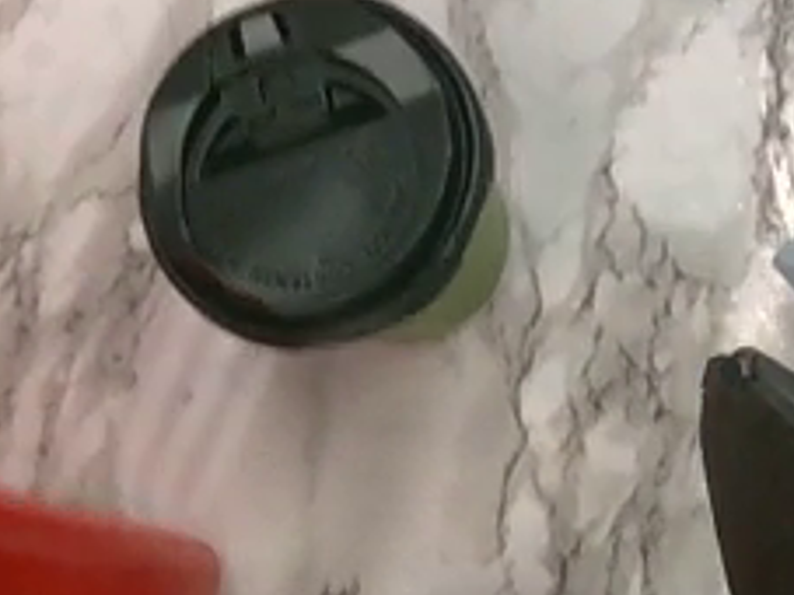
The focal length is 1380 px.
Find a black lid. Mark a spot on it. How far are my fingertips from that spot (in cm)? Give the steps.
Where the fingertips would meet: at (310, 378), depth ~ 14.9 cm
Black lid: at (316, 145), depth ~ 33.0 cm
Forward = object depth - fingertip depth = 33.0 - 14.9 = 18.1 cm
Right of the fingertips ~ -0.6 cm
Down from the fingertips ~ -3.3 cm
Total distance = sqrt(forward**2 + right**2 + down**2) = sqrt(18.1**2 + (-0.6)**2 + (-3.3)**2) = 18.4 cm
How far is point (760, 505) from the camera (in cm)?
12.6
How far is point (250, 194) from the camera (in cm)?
33.2
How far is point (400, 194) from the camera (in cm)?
32.1
